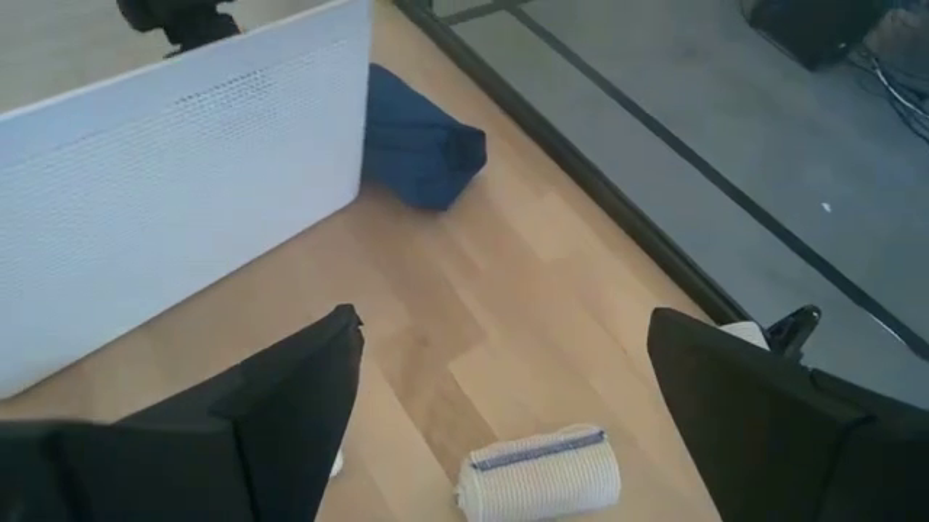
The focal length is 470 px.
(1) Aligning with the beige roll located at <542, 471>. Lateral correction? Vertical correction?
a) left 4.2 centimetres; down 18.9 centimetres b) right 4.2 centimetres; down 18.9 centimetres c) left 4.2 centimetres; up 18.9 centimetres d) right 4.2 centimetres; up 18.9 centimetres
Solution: b) right 4.2 centimetres; down 18.9 centimetres
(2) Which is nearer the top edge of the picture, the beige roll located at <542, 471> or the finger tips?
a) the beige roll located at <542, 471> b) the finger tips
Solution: b) the finger tips
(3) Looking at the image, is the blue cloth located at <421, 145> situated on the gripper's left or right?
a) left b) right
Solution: a) left
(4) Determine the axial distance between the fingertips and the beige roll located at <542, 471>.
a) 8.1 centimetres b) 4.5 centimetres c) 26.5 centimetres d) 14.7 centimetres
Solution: d) 14.7 centimetres
